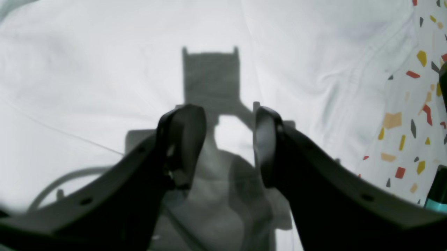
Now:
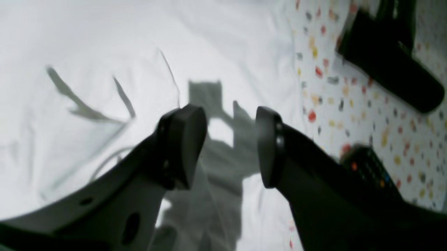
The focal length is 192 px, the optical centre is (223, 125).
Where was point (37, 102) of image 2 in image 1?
out of view
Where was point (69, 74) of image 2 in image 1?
out of view
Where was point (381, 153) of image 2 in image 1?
out of view
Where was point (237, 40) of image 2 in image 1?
out of view
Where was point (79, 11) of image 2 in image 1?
out of view
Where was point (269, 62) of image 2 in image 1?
out of view
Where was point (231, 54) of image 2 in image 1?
out of view
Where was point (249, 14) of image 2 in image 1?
out of view
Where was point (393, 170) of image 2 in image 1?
out of view
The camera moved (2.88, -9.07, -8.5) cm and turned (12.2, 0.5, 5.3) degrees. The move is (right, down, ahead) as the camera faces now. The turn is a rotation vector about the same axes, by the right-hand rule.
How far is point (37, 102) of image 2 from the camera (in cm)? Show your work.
Match in image 1: out of view, so can't triangulate
Estimated depth ~ 19.5 cm
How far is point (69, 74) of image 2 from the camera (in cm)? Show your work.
Match in image 1: out of view, so can't triangulate
Estimated depth ~ 20.2 cm
